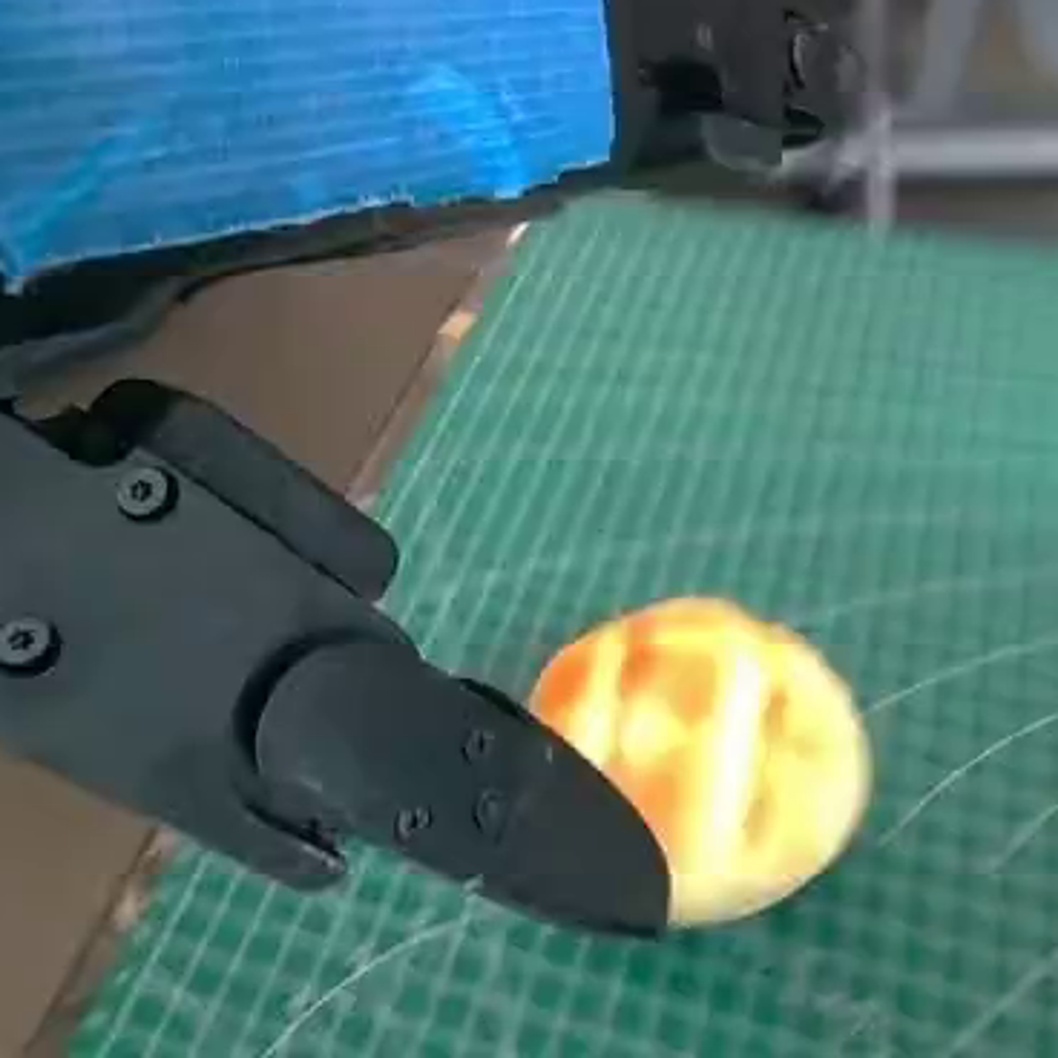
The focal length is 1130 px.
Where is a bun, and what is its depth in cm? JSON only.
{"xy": [708, 757], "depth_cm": 23.2}
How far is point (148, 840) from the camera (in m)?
0.28
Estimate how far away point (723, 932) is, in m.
0.25
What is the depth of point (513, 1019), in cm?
24.4
